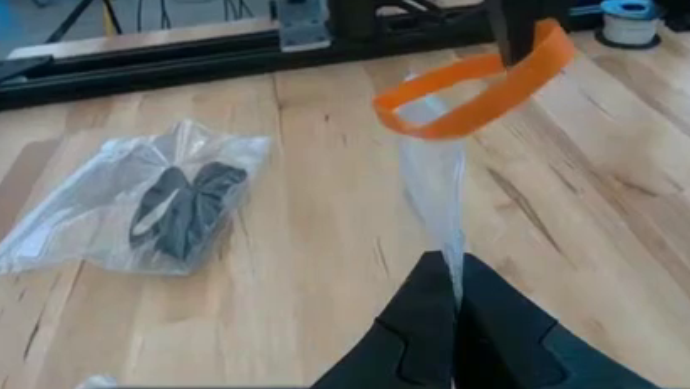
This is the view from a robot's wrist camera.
Query: 39 centimetres — is point (317, 73) closer than that to the camera?
Result: No
Query: what depth is point (305, 108) at
Result: I'd estimate 50.0 centimetres.
Query: Point (583, 248) is how far from the camera?
Result: I'd estimate 31.4 centimetres.
Query: Guess how far point (571, 322) is from the lens.
Result: Close to 27.2 centimetres.
